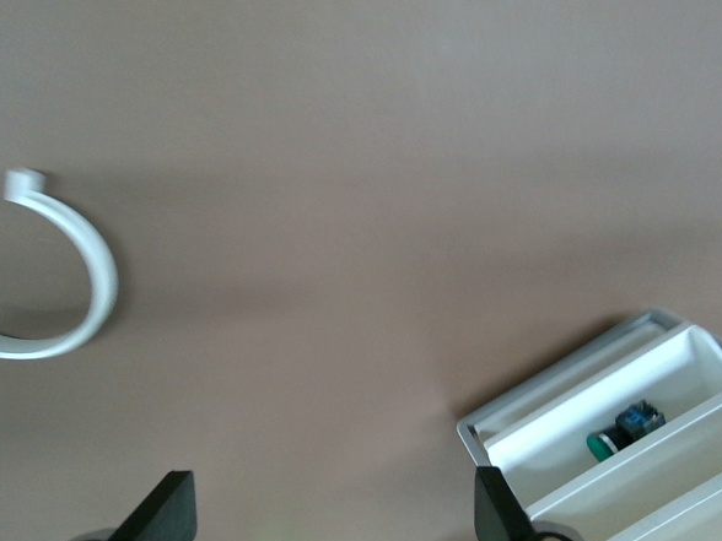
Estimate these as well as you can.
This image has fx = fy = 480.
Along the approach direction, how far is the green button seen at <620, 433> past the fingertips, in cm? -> 32.9
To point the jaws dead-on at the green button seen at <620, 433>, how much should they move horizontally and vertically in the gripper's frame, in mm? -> 279 to the right, 109 down
